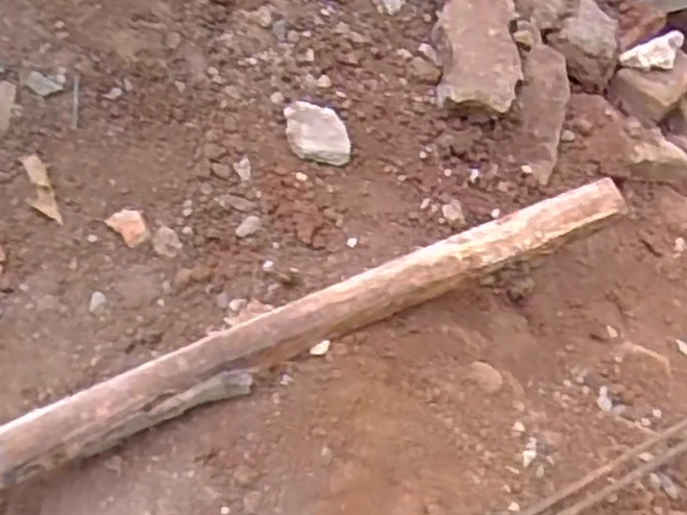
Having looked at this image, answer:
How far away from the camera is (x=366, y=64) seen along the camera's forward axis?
46.10 inches

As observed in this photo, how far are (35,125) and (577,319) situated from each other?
2.699 ft

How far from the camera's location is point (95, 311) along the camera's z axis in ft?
3.061

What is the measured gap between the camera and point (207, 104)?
1.049m

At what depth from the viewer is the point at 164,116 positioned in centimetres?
102.9

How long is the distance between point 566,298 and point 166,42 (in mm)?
705

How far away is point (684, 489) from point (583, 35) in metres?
0.739

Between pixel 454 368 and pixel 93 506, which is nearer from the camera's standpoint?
pixel 93 506

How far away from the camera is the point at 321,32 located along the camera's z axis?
1142 millimetres

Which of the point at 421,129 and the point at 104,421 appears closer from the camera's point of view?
the point at 104,421

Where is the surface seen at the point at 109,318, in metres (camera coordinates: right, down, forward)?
(-0.265, 0.069, 0.937)

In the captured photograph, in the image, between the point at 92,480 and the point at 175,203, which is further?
the point at 175,203

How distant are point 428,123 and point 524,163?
7.08 inches

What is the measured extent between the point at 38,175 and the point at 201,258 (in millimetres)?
222

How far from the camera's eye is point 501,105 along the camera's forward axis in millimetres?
1165

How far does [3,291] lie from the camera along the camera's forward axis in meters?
0.948

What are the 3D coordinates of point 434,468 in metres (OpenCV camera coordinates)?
(0.099, 0.230, 0.900)

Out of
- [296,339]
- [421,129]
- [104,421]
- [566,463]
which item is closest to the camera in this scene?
[104,421]

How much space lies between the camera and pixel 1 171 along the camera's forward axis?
3.286ft

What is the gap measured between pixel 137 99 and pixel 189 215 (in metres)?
0.170

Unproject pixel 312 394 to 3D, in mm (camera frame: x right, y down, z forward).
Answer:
(-34, 149, 896)

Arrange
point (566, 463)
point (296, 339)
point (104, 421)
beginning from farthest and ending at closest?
point (566, 463) > point (296, 339) > point (104, 421)

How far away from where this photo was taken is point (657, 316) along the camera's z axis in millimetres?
1338
